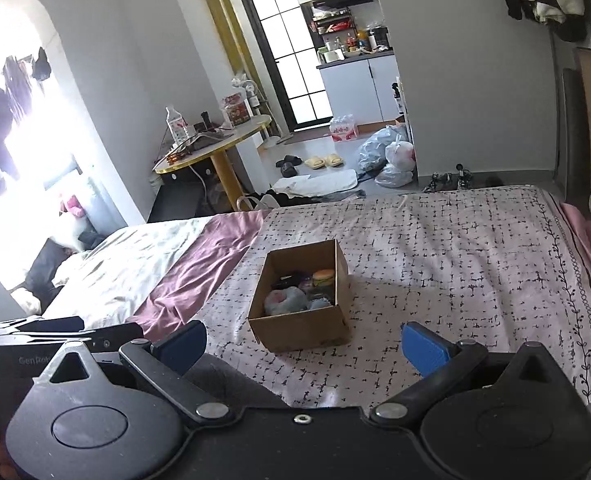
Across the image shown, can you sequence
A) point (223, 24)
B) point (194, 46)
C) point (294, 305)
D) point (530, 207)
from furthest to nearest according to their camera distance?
1. point (223, 24)
2. point (194, 46)
3. point (530, 207)
4. point (294, 305)

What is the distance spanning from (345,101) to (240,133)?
1944 millimetres

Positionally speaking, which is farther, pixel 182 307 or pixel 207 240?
pixel 207 240

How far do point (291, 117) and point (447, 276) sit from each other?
3.356m

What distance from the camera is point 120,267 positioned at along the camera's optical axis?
1.097m

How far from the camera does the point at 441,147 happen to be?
5.075ft

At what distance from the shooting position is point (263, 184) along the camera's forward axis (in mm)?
2278

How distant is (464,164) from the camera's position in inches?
60.85

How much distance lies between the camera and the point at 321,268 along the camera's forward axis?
0.641 metres

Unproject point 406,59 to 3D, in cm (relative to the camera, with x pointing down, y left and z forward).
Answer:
(-94.8, -57.2, 131.5)

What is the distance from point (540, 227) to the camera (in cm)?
52.1

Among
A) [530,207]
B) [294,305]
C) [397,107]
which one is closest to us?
[294,305]

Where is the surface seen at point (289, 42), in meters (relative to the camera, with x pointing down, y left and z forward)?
(-2.232, 0.085, 2.916)

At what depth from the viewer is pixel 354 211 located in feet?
2.809

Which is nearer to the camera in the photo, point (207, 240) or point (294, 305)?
point (294, 305)

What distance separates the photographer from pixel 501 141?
1.372 metres

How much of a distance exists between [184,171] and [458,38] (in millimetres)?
1671

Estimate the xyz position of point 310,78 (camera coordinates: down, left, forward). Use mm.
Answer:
(-1846, -159, 3125)

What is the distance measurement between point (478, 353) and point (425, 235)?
64.7 cm

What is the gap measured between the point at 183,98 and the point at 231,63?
168.9 centimetres

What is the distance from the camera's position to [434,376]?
67 millimetres

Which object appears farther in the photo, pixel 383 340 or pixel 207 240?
pixel 207 240

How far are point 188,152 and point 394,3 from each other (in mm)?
1250
